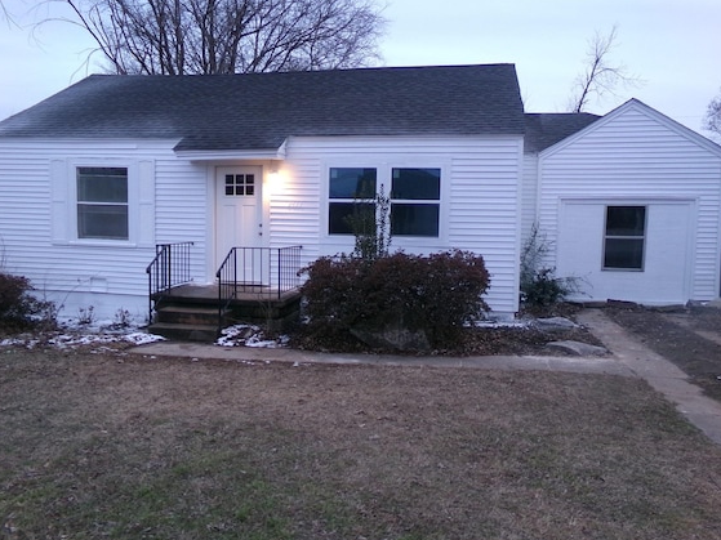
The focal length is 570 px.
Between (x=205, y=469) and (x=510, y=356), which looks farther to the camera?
(x=510, y=356)

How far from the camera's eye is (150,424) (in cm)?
475

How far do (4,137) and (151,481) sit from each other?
1001 cm

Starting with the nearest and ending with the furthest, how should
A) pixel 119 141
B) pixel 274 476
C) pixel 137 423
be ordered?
pixel 274 476, pixel 137 423, pixel 119 141

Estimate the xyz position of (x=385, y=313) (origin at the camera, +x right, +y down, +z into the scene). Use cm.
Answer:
(34, 60, 790)

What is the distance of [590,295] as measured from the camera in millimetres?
12187

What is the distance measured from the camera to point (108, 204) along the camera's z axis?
1078cm

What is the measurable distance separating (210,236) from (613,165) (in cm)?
821

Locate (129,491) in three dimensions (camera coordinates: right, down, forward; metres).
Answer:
(-1.42, 1.37, 3.52)

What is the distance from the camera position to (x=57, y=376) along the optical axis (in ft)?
20.5

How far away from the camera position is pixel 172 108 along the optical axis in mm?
11536

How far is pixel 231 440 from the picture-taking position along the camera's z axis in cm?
440

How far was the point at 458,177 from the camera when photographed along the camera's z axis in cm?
973

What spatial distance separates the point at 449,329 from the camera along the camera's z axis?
802 centimetres

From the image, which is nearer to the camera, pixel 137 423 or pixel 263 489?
pixel 263 489

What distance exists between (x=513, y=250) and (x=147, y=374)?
6229 mm

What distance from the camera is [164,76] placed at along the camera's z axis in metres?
13.4

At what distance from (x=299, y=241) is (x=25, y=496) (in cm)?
710

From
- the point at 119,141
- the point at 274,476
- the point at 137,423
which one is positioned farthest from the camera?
the point at 119,141

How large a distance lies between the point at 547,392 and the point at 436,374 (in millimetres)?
1271

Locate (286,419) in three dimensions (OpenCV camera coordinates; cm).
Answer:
(-63, 128, 490)

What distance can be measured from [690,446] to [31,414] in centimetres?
545

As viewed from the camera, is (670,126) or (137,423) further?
(670,126)
